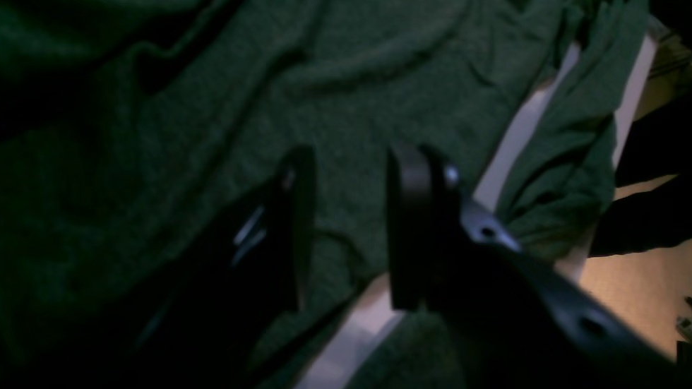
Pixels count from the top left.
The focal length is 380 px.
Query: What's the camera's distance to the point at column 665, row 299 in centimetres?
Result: around 141 cm
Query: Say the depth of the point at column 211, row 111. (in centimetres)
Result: around 16 cm
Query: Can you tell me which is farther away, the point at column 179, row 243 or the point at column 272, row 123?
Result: the point at column 272, row 123
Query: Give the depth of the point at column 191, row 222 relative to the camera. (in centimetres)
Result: around 15 cm
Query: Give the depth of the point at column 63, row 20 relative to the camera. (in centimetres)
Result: around 15 cm
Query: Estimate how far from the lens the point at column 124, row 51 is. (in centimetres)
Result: around 15 cm
